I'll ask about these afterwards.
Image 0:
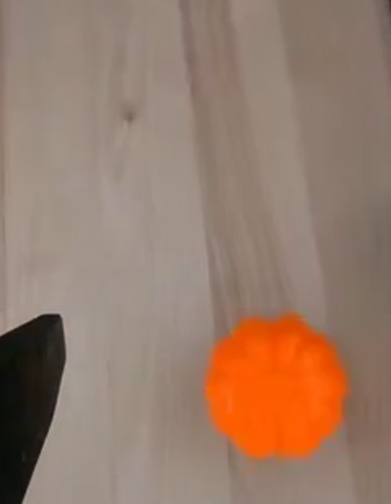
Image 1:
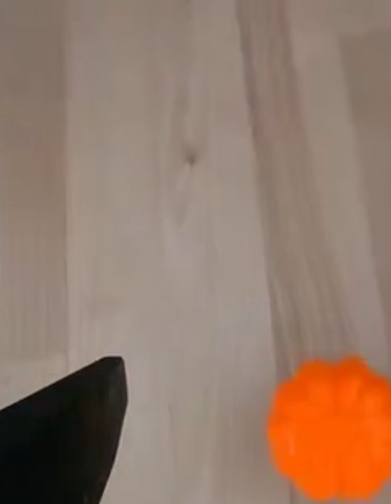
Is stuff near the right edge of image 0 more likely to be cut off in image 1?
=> yes
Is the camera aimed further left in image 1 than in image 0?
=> yes
